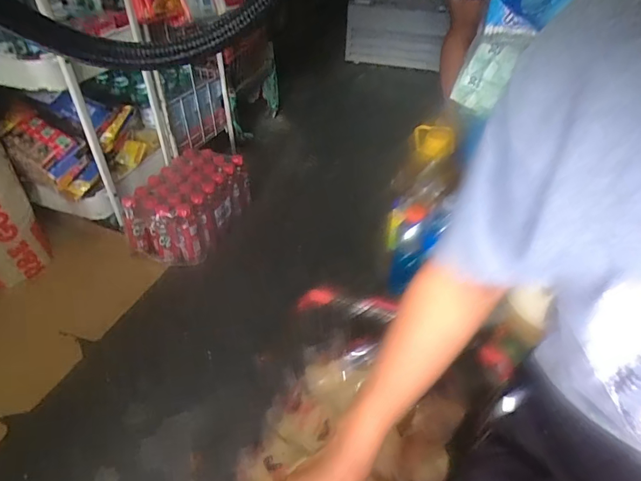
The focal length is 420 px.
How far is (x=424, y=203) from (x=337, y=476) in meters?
0.647

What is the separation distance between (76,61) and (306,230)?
75.5 cm

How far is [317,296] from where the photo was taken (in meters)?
0.695

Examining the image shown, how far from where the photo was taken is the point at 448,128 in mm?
862

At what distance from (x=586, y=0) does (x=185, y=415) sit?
0.745 metres

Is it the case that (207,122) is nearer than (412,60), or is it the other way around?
(207,122)

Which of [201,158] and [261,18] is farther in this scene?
[261,18]

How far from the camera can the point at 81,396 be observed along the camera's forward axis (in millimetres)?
760

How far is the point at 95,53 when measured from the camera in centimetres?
104.5

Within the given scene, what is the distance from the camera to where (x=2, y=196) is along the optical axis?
92.8 centimetres

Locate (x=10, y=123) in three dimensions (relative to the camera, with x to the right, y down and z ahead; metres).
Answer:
(-0.719, -0.272, 0.974)

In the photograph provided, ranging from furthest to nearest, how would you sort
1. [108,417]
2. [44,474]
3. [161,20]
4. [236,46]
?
[236,46] → [161,20] → [108,417] → [44,474]

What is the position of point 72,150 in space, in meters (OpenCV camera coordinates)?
(-0.569, -0.206, 0.962)

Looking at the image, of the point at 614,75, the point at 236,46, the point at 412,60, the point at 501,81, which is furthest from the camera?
the point at 412,60

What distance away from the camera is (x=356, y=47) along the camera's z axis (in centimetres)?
204.6

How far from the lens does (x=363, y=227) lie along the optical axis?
1.188m

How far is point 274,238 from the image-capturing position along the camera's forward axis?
118.6 centimetres

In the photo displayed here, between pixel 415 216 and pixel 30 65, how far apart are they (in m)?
0.820

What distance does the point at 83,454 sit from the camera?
687 millimetres

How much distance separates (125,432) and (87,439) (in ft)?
0.195

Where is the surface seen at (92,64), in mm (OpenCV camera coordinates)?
(-601, -464, 1109)

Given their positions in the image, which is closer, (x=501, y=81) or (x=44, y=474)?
(x=501, y=81)

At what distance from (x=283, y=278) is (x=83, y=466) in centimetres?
62.3
